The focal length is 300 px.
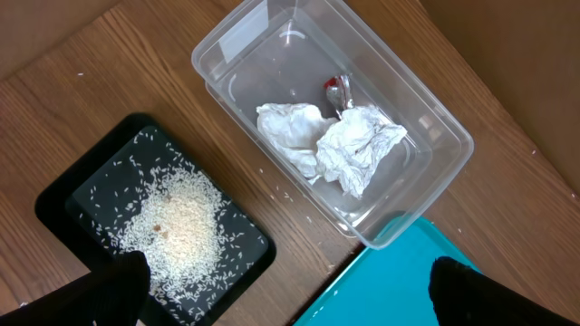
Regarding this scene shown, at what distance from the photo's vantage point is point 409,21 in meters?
0.472

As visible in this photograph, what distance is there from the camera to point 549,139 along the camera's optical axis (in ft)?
1.467

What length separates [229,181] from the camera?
16.75 inches

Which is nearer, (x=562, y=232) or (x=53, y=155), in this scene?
(x=53, y=155)

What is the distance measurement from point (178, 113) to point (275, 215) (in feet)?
0.664

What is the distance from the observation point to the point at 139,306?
0.090 meters

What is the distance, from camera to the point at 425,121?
39.2 centimetres

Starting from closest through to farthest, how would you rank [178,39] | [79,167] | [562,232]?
[79,167] → [178,39] → [562,232]

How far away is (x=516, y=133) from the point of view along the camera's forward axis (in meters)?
0.475

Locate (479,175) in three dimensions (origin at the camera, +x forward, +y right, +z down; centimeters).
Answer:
(46.4, 29.9, 1.8)

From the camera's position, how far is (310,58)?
17.53 inches

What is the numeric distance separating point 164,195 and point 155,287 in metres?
0.127

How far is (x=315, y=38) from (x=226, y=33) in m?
0.157

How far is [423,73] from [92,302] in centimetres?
50.6

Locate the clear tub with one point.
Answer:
[435, 118]

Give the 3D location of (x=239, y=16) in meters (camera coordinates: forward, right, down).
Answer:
(0.342, -0.060, -0.172)

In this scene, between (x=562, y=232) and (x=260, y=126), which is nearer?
(x=260, y=126)

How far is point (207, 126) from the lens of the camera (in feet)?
1.404
